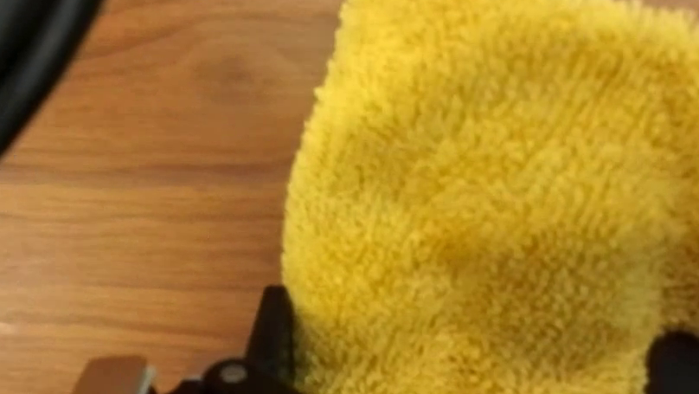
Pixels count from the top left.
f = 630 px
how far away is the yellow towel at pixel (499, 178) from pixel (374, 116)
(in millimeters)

Roughly 29 mm.

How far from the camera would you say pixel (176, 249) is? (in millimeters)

Roughly 160 mm.

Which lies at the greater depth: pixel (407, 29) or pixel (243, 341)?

Pixel (243, 341).

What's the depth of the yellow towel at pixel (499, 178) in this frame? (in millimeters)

Roughly 129 mm.

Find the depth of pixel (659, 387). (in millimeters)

Roughly 125 mm.

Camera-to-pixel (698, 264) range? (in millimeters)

Roughly 124 mm.

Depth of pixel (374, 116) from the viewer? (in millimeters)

Roughly 132 mm.

